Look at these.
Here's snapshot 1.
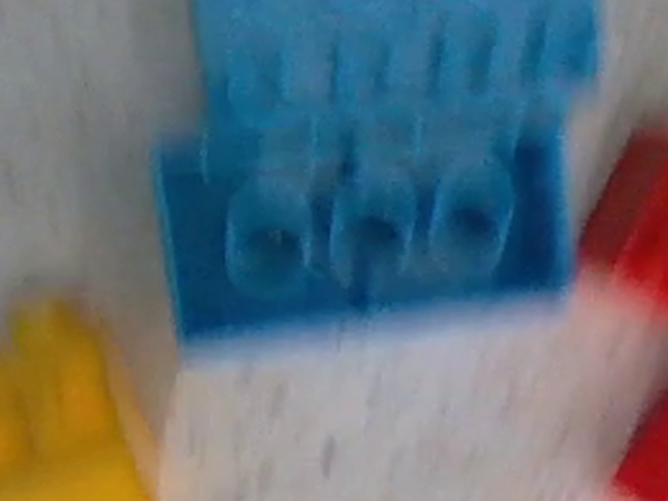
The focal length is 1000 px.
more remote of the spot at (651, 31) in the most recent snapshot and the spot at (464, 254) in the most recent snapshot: The spot at (651, 31) in the most recent snapshot
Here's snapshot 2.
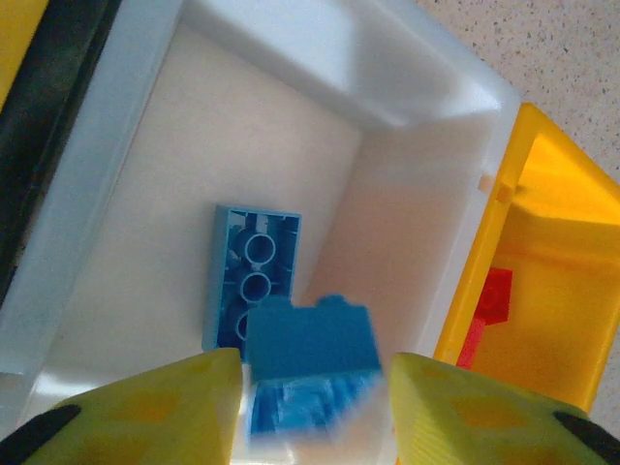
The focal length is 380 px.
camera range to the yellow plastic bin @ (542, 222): 9in
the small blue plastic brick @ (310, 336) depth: 4in
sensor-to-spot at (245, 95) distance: 7in
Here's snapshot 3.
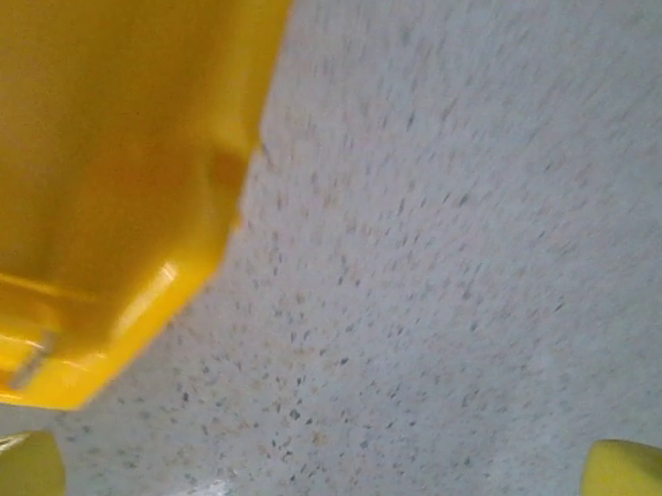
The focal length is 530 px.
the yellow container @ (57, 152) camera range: 5in
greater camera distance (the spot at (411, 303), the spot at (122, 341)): The spot at (411, 303)
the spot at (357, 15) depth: 8in
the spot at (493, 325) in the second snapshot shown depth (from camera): 9in
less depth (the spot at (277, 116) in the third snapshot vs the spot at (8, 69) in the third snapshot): The spot at (8, 69) in the third snapshot
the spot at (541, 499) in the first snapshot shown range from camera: 7in
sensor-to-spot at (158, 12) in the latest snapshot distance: 6in
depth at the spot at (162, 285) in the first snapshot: 7in
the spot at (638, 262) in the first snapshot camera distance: 7in
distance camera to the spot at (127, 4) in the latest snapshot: 6in
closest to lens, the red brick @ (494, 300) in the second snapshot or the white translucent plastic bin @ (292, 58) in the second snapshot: The white translucent plastic bin
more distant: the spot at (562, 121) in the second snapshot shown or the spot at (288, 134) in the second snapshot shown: The spot at (562, 121) in the second snapshot shown
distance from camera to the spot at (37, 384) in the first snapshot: 6in
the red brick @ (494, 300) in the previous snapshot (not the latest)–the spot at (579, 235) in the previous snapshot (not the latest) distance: 2in
